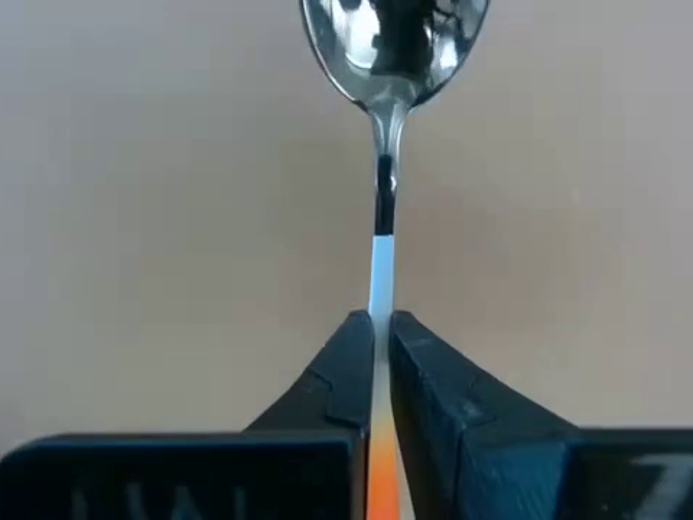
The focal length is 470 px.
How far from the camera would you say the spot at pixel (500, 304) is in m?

0.145 metres

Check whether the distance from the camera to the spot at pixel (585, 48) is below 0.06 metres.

no

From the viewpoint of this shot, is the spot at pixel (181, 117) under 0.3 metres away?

yes

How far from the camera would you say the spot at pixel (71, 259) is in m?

0.142 metres

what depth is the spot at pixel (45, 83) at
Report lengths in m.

0.128 metres

